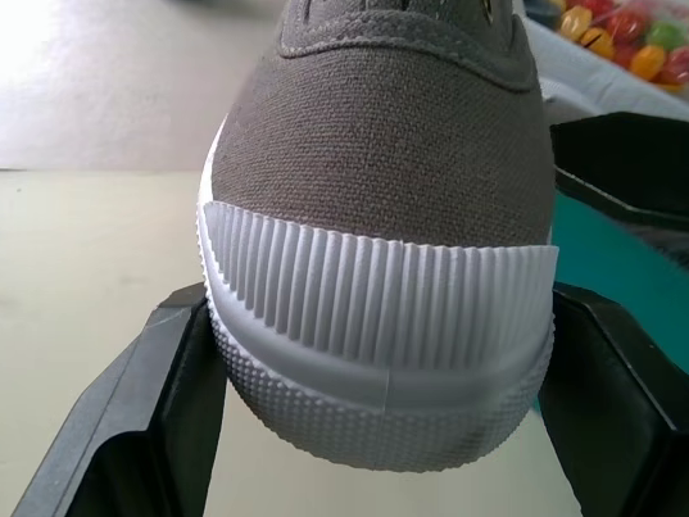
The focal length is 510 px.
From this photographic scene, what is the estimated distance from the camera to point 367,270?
0.060 metres

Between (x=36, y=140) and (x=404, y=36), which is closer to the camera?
(x=404, y=36)

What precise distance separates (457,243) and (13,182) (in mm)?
208

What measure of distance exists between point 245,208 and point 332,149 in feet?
0.049

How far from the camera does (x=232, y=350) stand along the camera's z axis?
7.3 centimetres

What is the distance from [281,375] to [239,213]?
0.075ft

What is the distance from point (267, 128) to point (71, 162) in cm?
18.6

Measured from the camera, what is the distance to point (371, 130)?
66 mm

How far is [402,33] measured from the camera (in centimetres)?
7.0

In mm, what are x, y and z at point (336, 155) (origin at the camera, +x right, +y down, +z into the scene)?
(-1, -13, 66)

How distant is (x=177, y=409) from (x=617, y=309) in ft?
0.214

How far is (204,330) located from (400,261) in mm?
35

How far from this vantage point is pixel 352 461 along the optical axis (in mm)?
71

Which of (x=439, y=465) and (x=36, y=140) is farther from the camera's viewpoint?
(x=36, y=140)

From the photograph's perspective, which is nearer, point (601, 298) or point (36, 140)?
point (601, 298)

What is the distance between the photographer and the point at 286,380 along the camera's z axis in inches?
2.63

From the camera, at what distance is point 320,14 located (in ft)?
0.250

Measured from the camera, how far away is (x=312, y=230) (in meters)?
0.063

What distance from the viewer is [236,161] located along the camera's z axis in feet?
0.249

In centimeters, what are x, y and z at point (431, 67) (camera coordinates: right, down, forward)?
(1.2, -2.6, 7.0)

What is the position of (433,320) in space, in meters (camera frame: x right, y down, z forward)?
(0.011, 0.007, 0.061)
